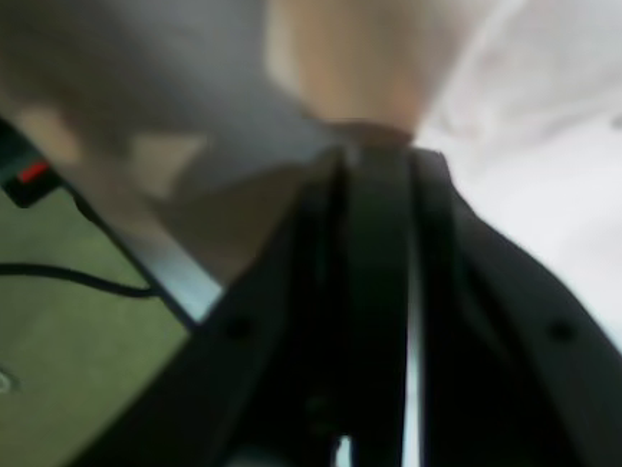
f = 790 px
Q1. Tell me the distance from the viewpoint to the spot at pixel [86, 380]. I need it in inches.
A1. Depth: 40.7 inches.

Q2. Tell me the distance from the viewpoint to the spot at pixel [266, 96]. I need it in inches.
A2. Depth: 4.9 inches.

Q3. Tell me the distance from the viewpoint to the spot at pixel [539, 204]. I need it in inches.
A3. Depth: 5.1 inches.

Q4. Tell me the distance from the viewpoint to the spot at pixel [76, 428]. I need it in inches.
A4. Depth: 42.3 inches.

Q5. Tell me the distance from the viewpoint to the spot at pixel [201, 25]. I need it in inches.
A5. Depth: 5.0 inches.

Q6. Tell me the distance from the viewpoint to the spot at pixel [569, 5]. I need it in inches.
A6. Depth: 4.4 inches.

